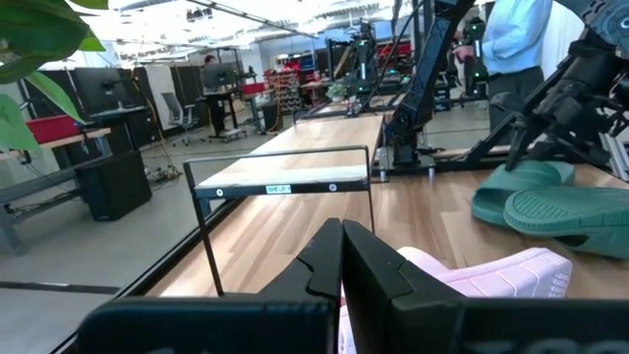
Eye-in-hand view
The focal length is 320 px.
Which of the spot at column 98, row 191 and the spot at column 92, row 274 is at the front, depth-wise?
The spot at column 92, row 274
How far away does the spot at column 397, row 183 sit from the point where this was shot (feet)? Roughly is fine.
2 feet
From this vantage point, how far off is the spot at column 20, row 304 (feet)? Roughly is fine.
6 feet
8 feet — is the spot at column 39, row 220 closer than that to the camera?
No
